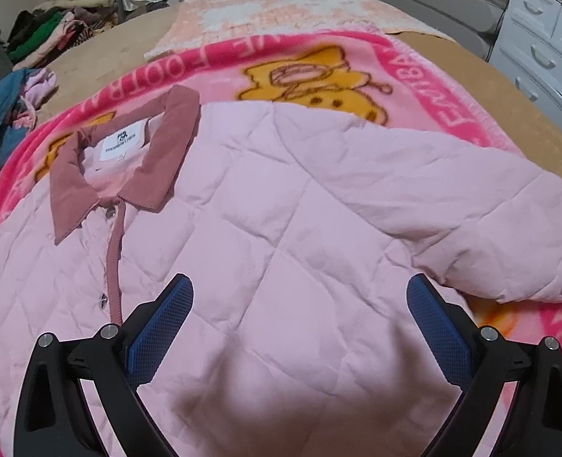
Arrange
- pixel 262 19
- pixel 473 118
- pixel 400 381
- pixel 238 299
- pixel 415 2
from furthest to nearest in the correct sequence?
pixel 415 2
pixel 262 19
pixel 473 118
pixel 238 299
pixel 400 381

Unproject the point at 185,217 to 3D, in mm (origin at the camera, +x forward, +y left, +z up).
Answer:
(214, 82, 8)

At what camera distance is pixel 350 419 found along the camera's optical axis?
0.418ft

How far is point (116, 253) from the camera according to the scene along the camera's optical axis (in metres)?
0.205

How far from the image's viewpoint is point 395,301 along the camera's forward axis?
6.02 inches

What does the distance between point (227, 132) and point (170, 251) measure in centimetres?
13.2

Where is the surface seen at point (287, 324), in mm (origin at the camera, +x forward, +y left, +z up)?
(163, -4, -62)

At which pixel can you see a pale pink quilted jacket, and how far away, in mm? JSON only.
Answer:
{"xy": [281, 233], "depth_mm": 194}

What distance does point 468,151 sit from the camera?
0.209 metres

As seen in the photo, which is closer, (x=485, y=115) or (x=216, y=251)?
(x=216, y=251)

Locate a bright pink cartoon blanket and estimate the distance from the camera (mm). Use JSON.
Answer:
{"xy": [417, 74], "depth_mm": 320}

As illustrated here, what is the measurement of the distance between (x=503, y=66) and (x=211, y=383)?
4.892ft

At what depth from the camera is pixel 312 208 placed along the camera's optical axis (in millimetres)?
197

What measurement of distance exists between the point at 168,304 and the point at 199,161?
0.590 feet

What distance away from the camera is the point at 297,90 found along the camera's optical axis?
0.325 metres

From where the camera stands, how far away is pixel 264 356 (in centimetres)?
15.4

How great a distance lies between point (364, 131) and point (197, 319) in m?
0.219

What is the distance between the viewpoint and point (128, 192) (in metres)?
0.233
